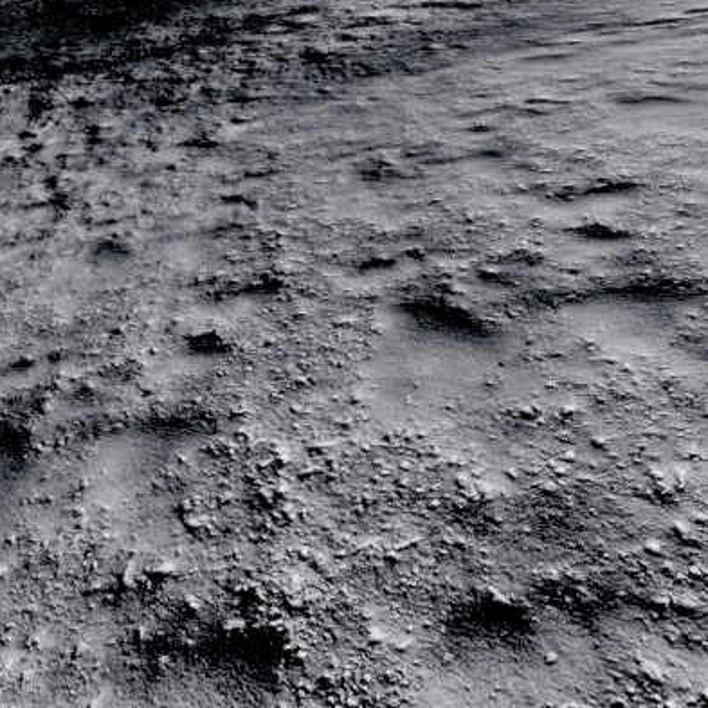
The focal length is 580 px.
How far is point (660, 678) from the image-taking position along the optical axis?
2554 millimetres

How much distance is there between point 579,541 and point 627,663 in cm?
65

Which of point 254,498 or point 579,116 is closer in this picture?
point 254,498

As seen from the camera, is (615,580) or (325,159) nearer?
(615,580)

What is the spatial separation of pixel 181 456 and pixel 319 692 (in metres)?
2.25

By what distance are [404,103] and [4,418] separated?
9015 millimetres

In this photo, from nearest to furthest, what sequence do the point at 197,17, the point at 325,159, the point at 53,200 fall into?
the point at 325,159
the point at 53,200
the point at 197,17

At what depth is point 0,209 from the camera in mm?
12435

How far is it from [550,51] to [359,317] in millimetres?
9756

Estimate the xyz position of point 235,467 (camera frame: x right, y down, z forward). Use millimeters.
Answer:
(-872, 836, 4380)

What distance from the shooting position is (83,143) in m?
15.5

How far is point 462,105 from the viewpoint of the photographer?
10.3 m

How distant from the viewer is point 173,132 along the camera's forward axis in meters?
14.1

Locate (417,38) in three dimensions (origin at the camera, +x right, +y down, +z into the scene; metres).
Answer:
(1.77, -8.73, 15.55)

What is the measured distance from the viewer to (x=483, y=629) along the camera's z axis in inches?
116

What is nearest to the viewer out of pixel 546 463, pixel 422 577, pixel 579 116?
pixel 422 577

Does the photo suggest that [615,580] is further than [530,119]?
No

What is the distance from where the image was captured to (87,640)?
3573mm

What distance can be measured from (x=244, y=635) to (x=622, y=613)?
2008 millimetres

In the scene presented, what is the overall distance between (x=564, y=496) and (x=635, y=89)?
800cm

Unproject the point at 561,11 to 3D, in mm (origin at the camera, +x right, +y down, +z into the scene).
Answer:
(5512, -9091, 14668)

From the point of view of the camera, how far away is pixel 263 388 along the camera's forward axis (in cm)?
507

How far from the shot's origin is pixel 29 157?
614 inches
